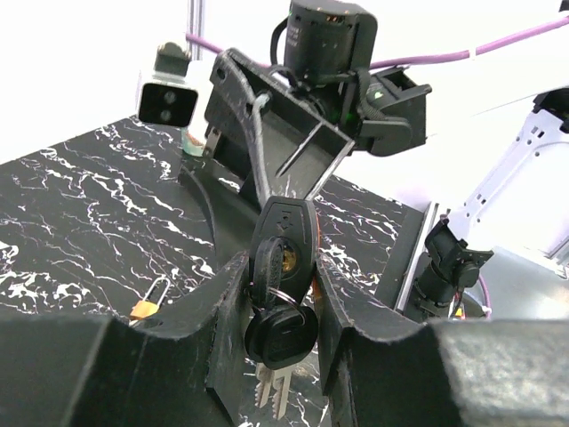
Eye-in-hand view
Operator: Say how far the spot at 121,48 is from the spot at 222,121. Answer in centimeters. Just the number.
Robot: 66.0
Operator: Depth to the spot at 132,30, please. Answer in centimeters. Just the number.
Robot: 75.6
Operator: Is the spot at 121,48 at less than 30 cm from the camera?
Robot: nope
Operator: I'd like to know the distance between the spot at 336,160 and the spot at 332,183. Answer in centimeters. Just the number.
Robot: 62.3
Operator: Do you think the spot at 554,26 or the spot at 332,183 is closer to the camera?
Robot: spot at 554,26
